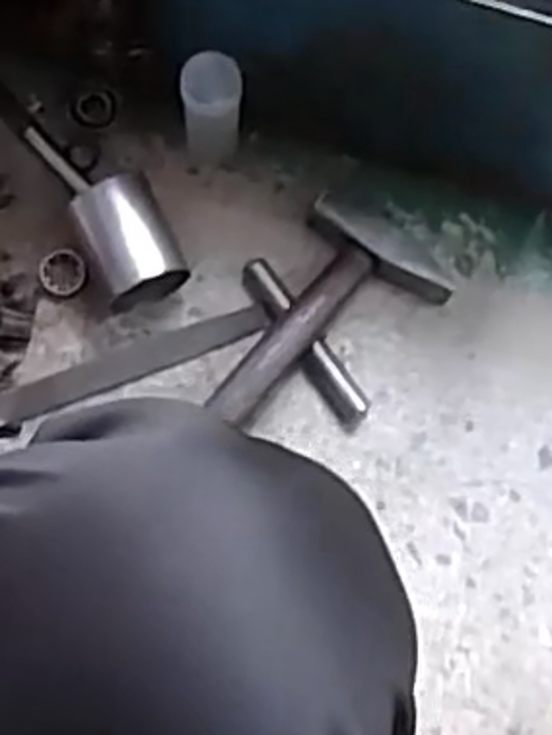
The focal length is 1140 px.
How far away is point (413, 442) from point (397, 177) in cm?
21.4

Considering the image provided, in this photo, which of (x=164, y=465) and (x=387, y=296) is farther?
(x=387, y=296)

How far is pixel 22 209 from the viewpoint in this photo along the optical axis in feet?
2.930

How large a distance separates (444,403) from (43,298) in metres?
0.317

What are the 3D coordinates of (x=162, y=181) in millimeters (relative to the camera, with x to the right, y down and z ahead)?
(-91, -149, 903)

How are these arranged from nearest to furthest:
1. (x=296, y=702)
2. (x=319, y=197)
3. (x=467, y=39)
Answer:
(x=296, y=702), (x=467, y=39), (x=319, y=197)

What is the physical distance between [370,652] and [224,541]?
0.050 metres

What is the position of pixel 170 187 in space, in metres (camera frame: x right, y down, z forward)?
(-0.085, -0.144, 0.904)

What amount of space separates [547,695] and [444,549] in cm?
11.9

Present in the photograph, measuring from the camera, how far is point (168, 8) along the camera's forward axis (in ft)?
2.550

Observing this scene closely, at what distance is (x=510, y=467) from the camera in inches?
34.21

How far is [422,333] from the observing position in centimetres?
88.8

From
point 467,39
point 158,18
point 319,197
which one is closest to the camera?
point 467,39

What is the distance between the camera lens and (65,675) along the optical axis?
33.6cm

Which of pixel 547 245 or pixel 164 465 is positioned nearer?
pixel 164 465

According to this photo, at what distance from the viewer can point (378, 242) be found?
88.7cm

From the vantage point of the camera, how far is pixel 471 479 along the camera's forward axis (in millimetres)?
867

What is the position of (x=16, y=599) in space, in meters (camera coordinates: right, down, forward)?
(-0.076, 0.068, 0.342)

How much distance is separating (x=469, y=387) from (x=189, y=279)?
0.230 m

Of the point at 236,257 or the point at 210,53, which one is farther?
the point at 236,257

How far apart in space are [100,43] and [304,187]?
0.202m

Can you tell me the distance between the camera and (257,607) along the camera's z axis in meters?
0.328

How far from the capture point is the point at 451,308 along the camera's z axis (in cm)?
89.6
